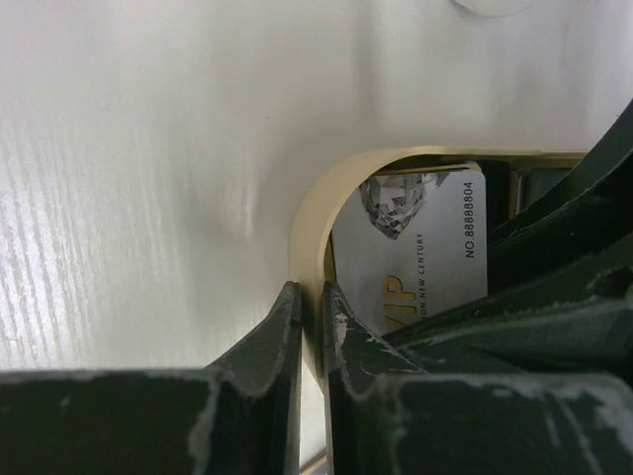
Does the point at (370, 228) lie farther from the camera than the point at (443, 49)? Reply YES or NO.
NO
what is distance of the point at (107, 358) to the camera
Give it in cm.
about 15.0 cm
dist the point at (370, 228) to the point at (185, 271)? Give it in cm.
about 6.8 cm
